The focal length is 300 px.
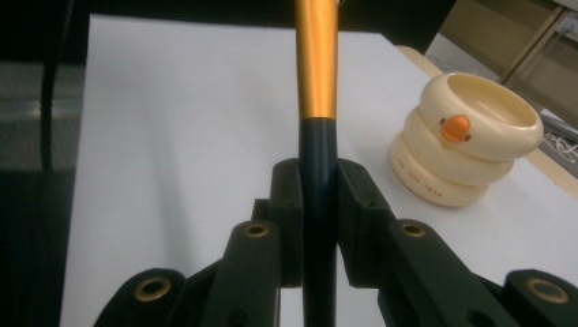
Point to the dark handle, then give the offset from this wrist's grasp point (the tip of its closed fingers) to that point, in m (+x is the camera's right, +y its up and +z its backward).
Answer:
[319, 205], offset (0.001, -0.006, 0.021)

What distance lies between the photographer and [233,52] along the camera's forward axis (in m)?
0.417

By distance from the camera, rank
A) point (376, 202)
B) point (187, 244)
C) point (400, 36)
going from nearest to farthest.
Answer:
point (376, 202), point (187, 244), point (400, 36)

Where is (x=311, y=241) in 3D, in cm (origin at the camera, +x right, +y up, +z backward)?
(0.7, -2.4, -9.2)

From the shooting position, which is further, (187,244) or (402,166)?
(402,166)

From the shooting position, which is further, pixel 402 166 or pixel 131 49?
pixel 131 49

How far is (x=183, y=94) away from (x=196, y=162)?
0.105 meters

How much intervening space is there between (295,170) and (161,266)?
14.9 cm

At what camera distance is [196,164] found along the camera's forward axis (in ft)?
0.861

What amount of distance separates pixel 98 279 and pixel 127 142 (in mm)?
125

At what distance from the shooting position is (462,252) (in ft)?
0.844

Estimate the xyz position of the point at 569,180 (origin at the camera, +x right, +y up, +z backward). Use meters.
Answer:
(0.385, -0.023, -0.405)

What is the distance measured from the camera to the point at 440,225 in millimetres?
274

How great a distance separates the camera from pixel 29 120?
3.741 ft

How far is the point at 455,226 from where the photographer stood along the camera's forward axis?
10.88 inches

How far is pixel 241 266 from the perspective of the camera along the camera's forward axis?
56mm

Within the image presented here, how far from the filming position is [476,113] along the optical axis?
9.01 inches

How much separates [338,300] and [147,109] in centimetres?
24.9
